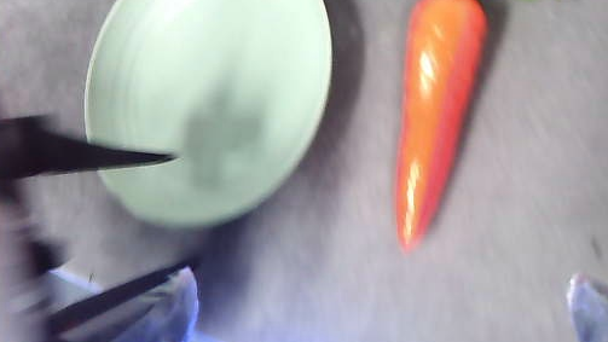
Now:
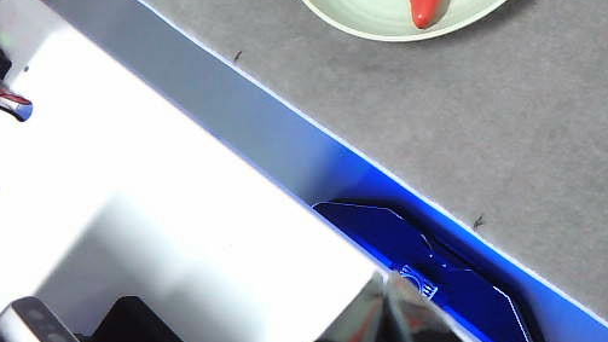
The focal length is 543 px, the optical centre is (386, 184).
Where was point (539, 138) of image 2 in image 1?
[379, 288]
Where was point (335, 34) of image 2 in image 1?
[172, 230]
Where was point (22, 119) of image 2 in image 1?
out of view
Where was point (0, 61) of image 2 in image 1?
out of view
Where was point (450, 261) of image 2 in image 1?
out of view
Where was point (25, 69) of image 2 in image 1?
out of view
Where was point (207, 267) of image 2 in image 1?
out of view
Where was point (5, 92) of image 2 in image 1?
out of view
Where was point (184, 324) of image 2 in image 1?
out of view
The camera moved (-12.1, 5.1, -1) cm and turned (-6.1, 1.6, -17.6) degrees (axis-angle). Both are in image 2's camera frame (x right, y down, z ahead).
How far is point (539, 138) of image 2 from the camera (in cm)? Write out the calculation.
Same point in image 1: (379, 288)
Lens distortion: small
With the camera's turn undone = (379, 288) rotated by (6.1, -1.6, 17.6) degrees = (342, 221)
Parallax in x = 342 - 539 = -197 px
Pixels from centre = 342 - 386 = -44 px
Depth = (focal length · move right - pixels from centre · move ahead) / parallax = (543 · (-12.1) - (-44) · (-1)) / (-197) = (-6570.3 - 44) / (-197) = -6614.3 / (-197) = 33.6 cm
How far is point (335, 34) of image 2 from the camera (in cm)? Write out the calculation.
Same point in image 1: (172, 230)
Lens distortion: small
With the camera's turn undone = (172, 230) rotated by (6.1, -1.6, 17.6) degrees = (159, 103)
Parallax in x = 159 - 335 = -176 px
Pixels from centre = 159 - 386 = -227 px
Depth = (focal length · move right - pixels from centre · move ahead) / parallax = (543 · (-12.1) - (-227) · (-1)) / (-176) = (-6570.3 - 227) / (-176) = -6797.3 / (-176) = 38.6 cm
